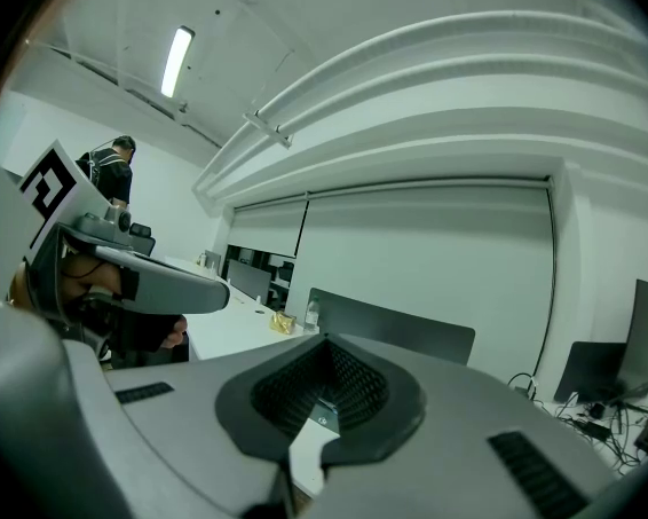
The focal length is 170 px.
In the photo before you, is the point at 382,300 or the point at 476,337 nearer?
the point at 476,337

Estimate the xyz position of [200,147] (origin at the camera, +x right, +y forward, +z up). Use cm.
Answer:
(-256.2, 273.9, 226.9)

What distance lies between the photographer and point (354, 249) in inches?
47.28

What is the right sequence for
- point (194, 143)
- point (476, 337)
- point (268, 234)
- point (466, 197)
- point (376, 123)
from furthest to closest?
point (194, 143) > point (268, 234) > point (376, 123) > point (466, 197) > point (476, 337)

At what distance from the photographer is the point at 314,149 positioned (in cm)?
124.6

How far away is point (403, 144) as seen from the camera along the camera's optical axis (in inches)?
34.75

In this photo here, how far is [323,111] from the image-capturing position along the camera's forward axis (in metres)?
0.850

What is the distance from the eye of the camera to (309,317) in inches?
34.18

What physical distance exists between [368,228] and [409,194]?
1.188 ft

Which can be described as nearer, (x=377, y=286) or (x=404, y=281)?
(x=404, y=281)

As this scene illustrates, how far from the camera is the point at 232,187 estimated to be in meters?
2.316

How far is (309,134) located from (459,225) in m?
1.367

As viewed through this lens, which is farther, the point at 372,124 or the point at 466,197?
the point at 372,124

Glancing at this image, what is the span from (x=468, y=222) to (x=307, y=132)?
146.5cm

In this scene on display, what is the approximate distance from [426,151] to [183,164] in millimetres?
3932

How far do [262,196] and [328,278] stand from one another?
137.5 cm

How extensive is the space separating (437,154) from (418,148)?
0.123 m

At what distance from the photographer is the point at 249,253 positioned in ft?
7.801

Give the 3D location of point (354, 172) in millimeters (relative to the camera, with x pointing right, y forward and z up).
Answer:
(209, 1110, 610)

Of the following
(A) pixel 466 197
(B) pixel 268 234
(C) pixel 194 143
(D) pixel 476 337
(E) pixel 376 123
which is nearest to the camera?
(D) pixel 476 337

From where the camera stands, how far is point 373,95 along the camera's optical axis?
0.662 metres

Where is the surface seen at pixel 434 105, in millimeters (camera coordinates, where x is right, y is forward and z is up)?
(610, 651, 858)

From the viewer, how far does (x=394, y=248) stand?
101.8 cm
